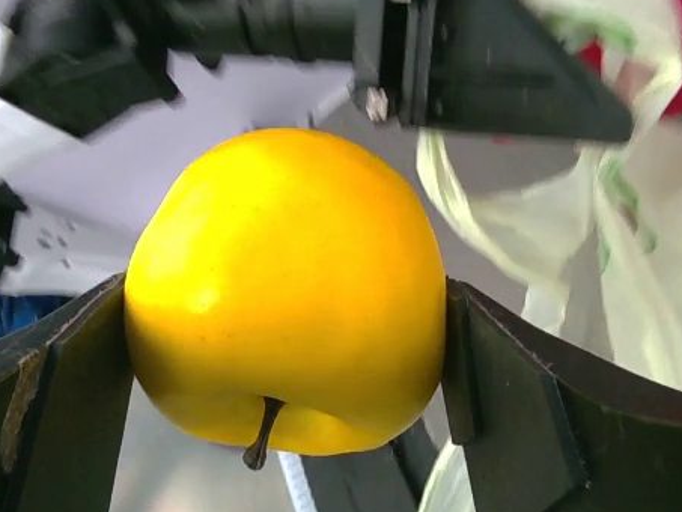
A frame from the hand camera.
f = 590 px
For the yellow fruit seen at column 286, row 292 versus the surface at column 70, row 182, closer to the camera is the yellow fruit seen at column 286, row 292.
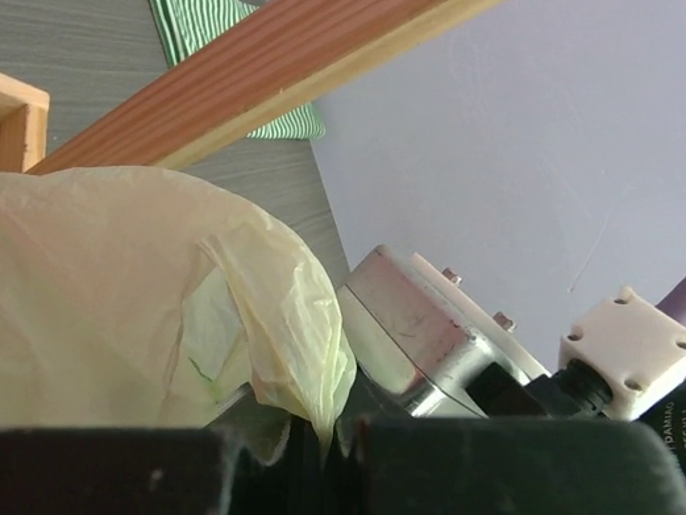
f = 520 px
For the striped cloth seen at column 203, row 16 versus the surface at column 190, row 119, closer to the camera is the surface at column 190, row 119.
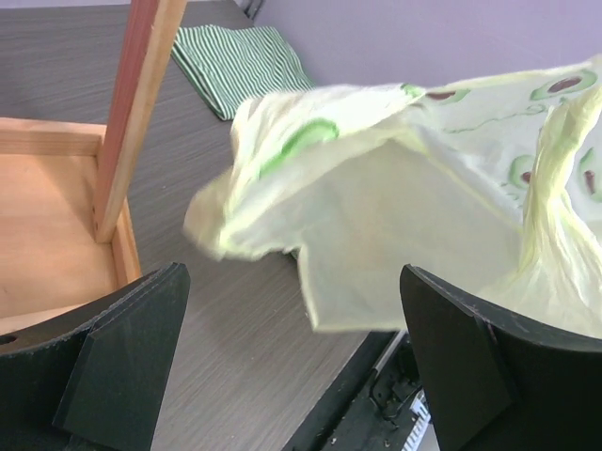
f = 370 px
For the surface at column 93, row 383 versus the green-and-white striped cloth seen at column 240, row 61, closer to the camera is the surface at column 93, row 383.
